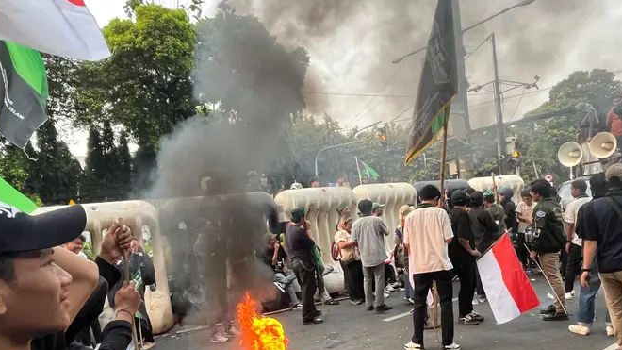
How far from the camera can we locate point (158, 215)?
7912 millimetres

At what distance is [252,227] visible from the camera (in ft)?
22.9

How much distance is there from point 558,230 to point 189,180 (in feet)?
16.3

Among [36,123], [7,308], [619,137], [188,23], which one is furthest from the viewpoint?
[188,23]

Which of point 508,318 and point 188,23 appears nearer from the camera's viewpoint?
point 508,318

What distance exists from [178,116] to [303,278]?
7.72 m

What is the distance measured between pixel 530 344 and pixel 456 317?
1661 mm

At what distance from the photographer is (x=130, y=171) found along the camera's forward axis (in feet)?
62.3

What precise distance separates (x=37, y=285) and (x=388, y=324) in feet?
20.8

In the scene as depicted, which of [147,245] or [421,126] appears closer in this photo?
[421,126]

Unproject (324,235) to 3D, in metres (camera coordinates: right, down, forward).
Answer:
(0.29, 1.29, 10.43)

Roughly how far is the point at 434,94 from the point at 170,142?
5699 mm

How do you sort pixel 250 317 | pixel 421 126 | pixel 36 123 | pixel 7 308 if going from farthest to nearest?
pixel 421 126
pixel 250 317
pixel 36 123
pixel 7 308

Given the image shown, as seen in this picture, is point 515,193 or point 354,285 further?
point 515,193

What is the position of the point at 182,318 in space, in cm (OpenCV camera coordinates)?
(-215, 240, 826)

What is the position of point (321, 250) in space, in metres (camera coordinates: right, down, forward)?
(0.23, 1.59, 10.27)

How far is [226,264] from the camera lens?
6.38m

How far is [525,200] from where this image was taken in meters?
8.60

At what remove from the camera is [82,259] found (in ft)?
6.00

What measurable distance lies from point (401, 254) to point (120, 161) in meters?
12.8

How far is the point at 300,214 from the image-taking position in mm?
7744

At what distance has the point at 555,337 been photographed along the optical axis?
219 inches

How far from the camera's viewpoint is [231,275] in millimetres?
6349
